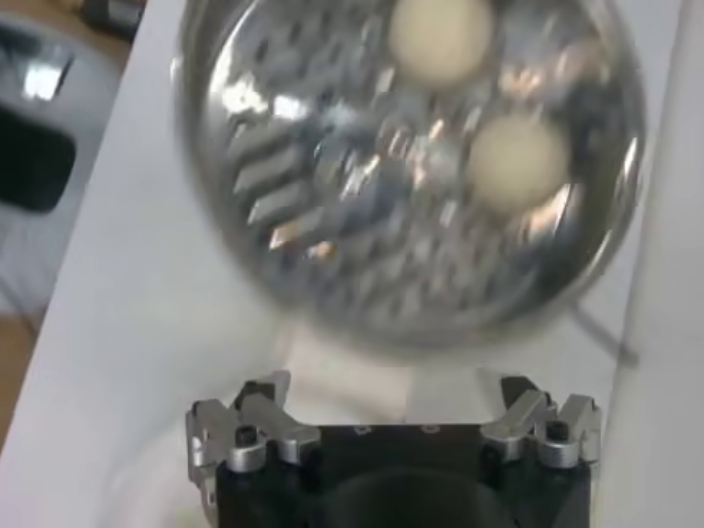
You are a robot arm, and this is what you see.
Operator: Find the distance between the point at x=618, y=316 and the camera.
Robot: 52.6cm
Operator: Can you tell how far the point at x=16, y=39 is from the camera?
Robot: 95.2cm
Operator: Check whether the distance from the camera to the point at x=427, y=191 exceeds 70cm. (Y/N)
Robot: N
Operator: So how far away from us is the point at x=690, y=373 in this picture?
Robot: 46.5cm
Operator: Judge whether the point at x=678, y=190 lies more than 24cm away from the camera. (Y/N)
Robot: Y
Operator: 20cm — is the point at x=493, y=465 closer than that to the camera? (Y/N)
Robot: Y
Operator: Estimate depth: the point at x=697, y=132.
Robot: 53.4cm
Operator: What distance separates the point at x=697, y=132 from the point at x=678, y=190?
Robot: 6.9cm
